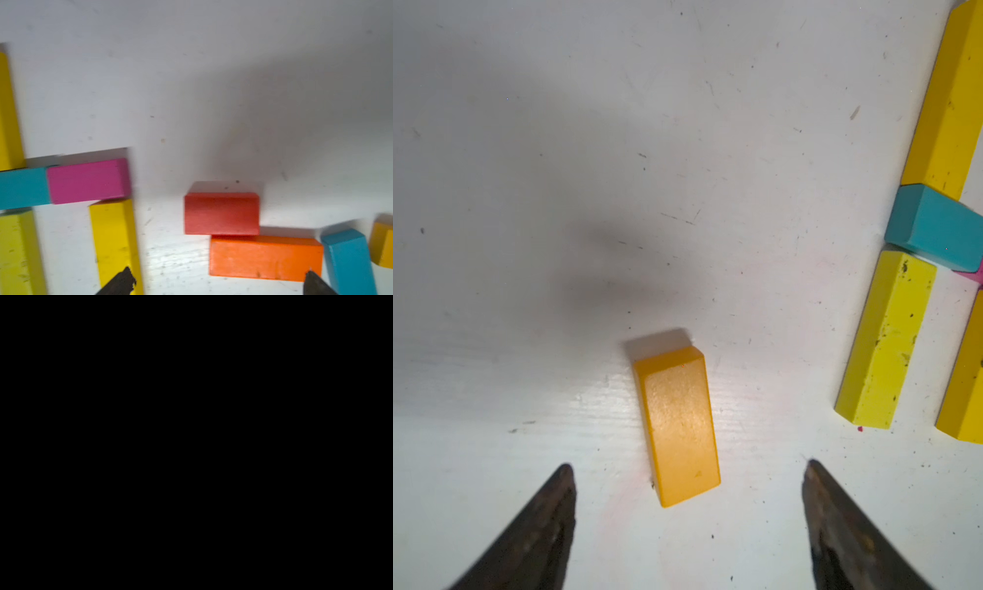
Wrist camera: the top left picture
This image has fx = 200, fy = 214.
(1) Estimate the distance from the fingertips to the red block at pixel column 221, row 213. Measure in mm. A rough figure will do.
Solution: 63 millimeters
(2) Left of the end effector or right of it, where's the long teal block at pixel column 347, row 260?
Solution: right
(3) Checking: how far is the long teal block at pixel column 347, row 260 from my camera right now? Measure in mm. A rough figure will do.
Solution: 155 millimeters
